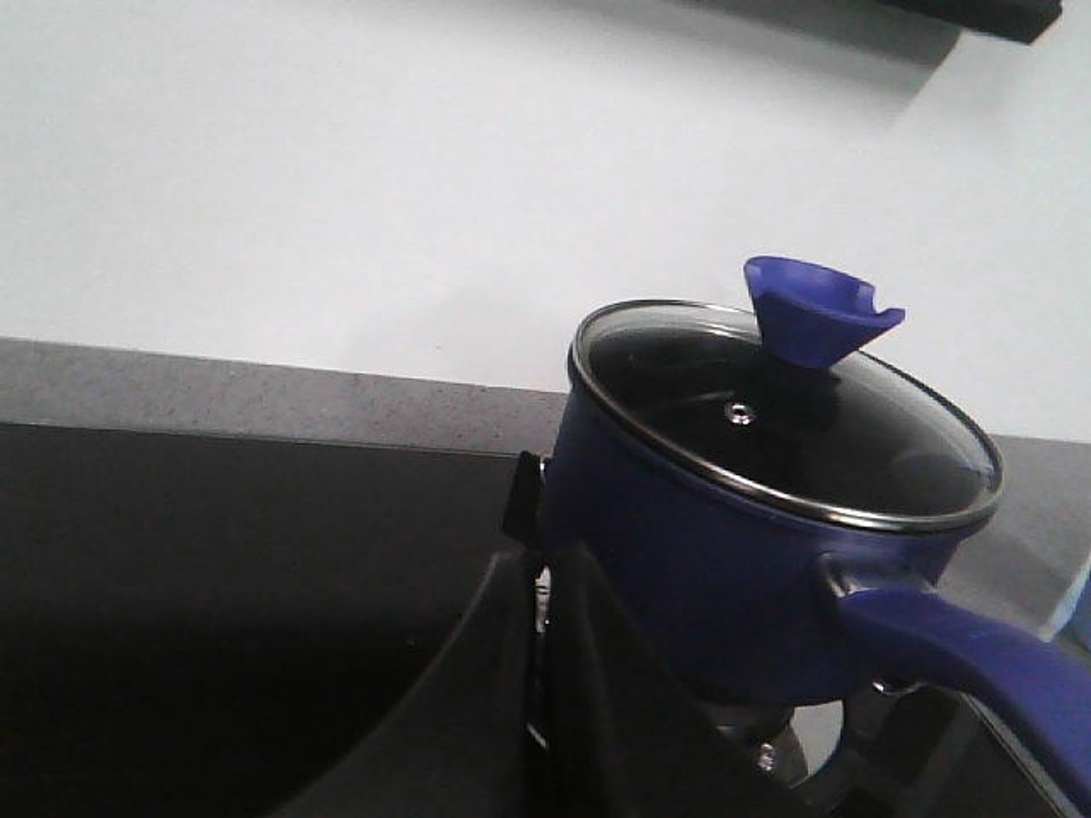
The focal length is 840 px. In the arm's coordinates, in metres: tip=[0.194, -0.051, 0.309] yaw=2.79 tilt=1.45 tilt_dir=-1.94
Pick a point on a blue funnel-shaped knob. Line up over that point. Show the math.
Blue funnel-shaped knob: pixel (817, 312)
Going straight down, the gripper lands: below the picture
Error right in the picture ≈ 0.099 m
Error up in the picture ≈ 0.175 m
Picture right, in the arm's axes = (cos(yaw), sin(yaw)) = (cos(2.79), sin(2.79)) = (-0.939, 0.344)
Picture up, in the arm's axes = (-sin(yaw), cos(yaw)) = (-0.344, -0.939)
Move = error right × picture right + error up × picture up = 0.099 × (-0.939, 0.344) + 0.175 × (-0.344, -0.939) = (-0.153, -0.130) m
Goal = tip + move = (0.194, -0.051) + (-0.153, -0.130) = (0.041, -0.181) m
Distance to move = √((-0.153)² + (-0.130)²) = 0.201 m
Lined up already (within 0.02 m)? 0.201 ≥ 0.02, so no
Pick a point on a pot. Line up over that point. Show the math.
Pot: pixel (716, 544)
Going straight down, the gripper lands: below the picture
Error right in the picture ≈ 0.076 m
Error up in the picture ≈ 0.128 m
Picture right, in the arm's axes = (cos(yaw), sin(yaw)) = (cos(2.79), sin(2.79)) = (-0.939, 0.344)
Picture up, in the arm's axes = (-sin(yaw), cos(yaw)) = (-0.344, -0.939)
Move = error right × picture right + error up × picture up = 0.076 × (-0.939, 0.344) + 0.128 × (-0.344, -0.939) = (-0.115, -0.094) m
Goal = tip + move = (0.194, -0.051) + (-0.115, -0.094) = (0.079, -0.145) m
Distance to move = √((-0.115)² + (-0.094)²) = 0.149 m
Lined up already (within 0.02 m)? 0.149 ≥ 0.02, so no
